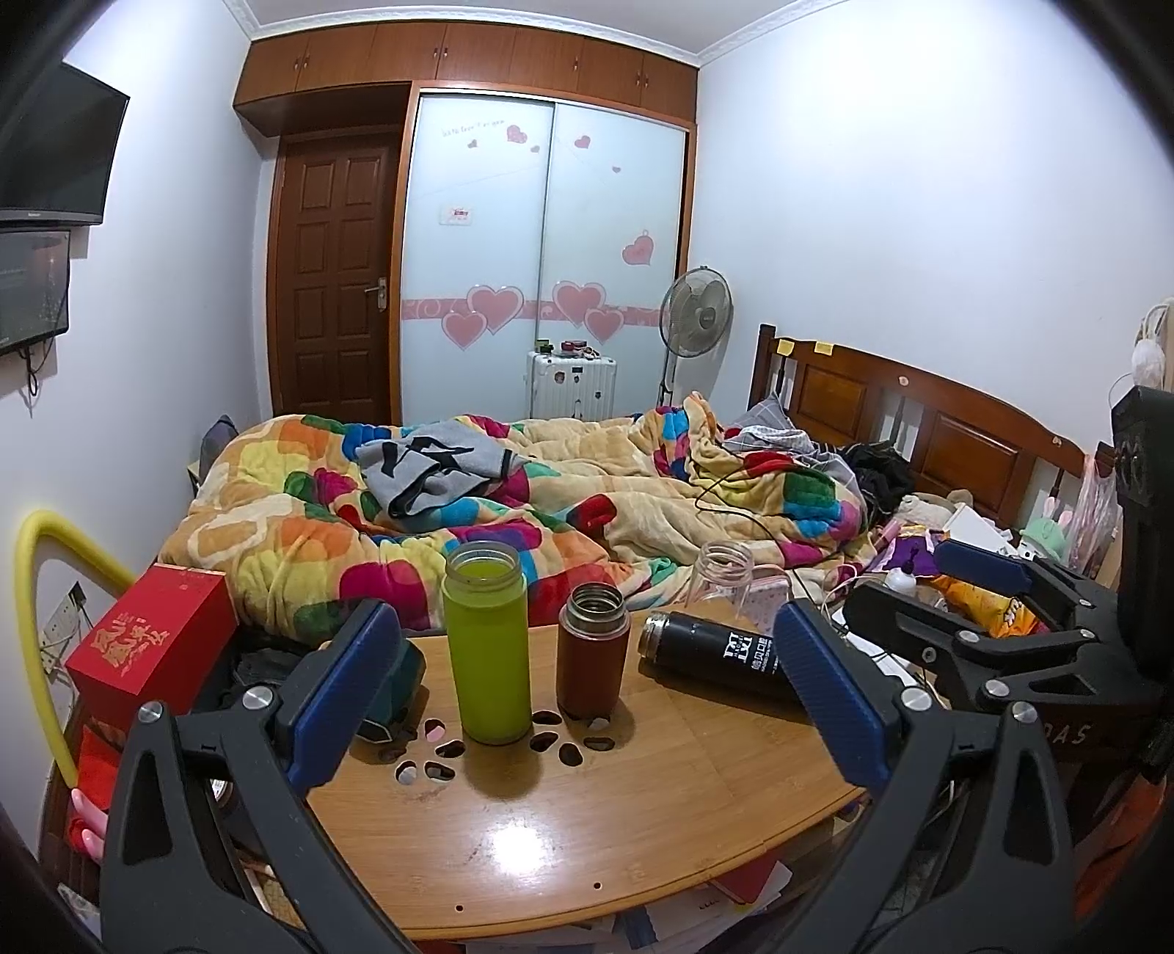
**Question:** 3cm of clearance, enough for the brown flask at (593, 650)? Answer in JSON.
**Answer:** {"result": false}

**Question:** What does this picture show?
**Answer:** A cluttered bedroom seen past dark gripper jaws, with bottles on a wooden table in front of an unmade bed with a colourful blanket, and a wardrobe with heart designs at the back.

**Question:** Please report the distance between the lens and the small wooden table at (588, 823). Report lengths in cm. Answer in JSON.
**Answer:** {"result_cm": 27.5}

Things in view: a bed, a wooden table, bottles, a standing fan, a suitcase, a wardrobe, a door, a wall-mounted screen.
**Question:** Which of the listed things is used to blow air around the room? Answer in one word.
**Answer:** Fan

